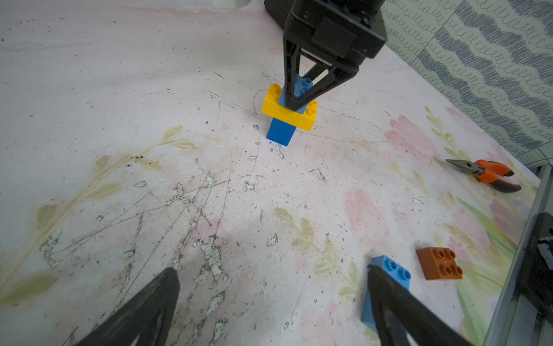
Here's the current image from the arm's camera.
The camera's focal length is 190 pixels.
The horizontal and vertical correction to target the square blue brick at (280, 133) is 1.0 centimetres to the right and 1.0 centimetres up.
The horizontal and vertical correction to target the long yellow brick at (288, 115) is 1.8 centimetres to the right and 3.7 centimetres up.
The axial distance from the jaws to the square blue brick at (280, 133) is 18.7 centimetres.
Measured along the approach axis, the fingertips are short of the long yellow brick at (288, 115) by 16.9 centimetres.
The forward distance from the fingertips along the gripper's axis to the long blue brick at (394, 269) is 7.2 centimetres.
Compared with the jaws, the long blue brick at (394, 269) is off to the right.
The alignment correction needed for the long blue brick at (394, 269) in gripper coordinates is 12.6 centimetres to the right and 9.0 centimetres down.
